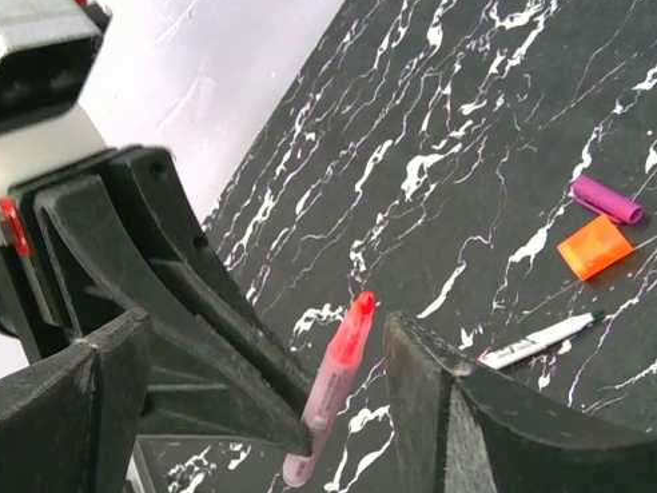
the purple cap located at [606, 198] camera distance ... 0.333 meters
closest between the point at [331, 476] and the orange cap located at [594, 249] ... The orange cap located at [594, 249]
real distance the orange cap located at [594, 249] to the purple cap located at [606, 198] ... 0.032 meters
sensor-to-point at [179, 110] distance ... 0.648 meters
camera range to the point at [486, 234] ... 0.392 meters
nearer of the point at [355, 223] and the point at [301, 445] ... The point at [301, 445]
